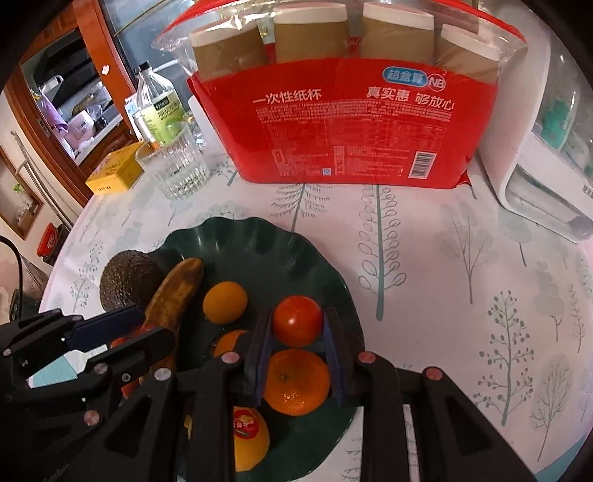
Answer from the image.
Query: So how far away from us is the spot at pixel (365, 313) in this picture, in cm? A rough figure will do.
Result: 17
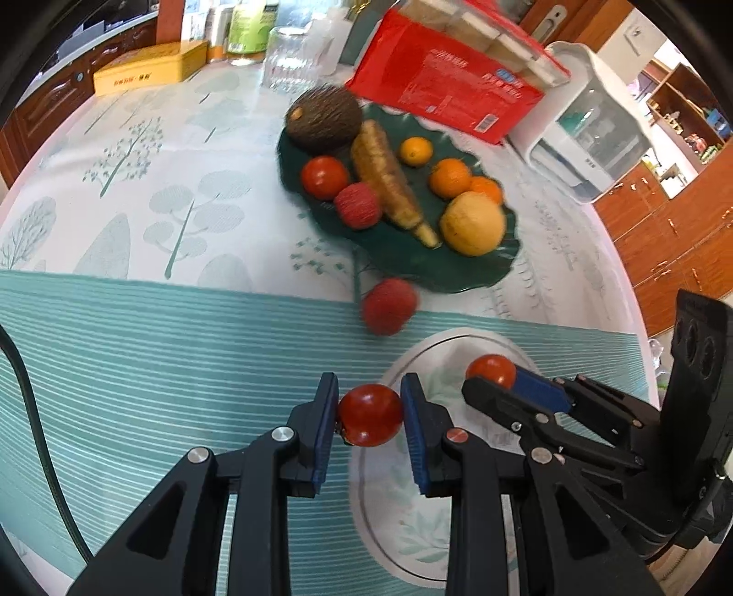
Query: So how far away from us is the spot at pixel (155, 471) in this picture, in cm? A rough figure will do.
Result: 10
